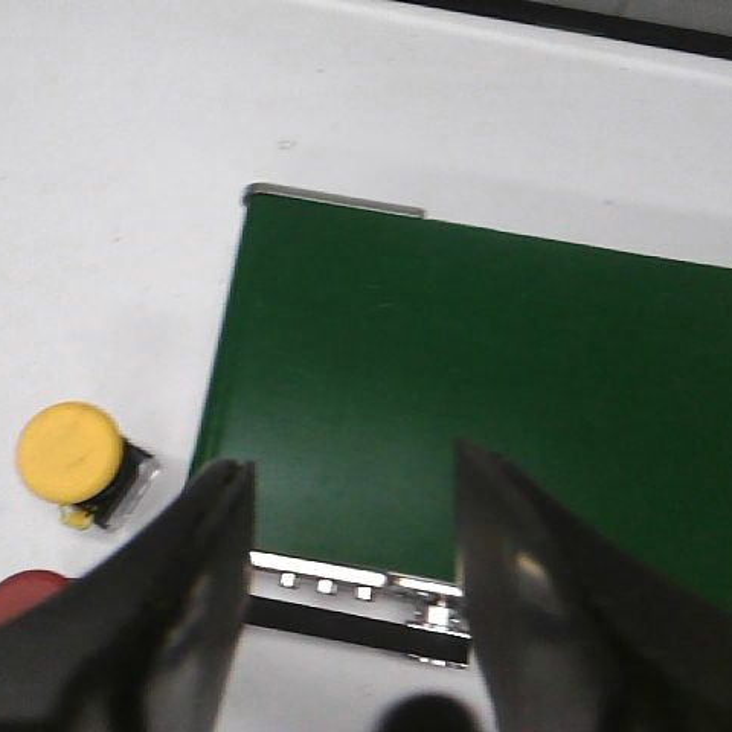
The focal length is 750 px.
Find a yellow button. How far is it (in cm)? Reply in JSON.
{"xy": [70, 446], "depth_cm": 27.8}
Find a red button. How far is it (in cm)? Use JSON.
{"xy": [26, 587], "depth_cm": 25.9}
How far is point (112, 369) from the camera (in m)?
0.37
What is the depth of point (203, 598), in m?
0.09
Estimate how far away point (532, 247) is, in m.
0.33
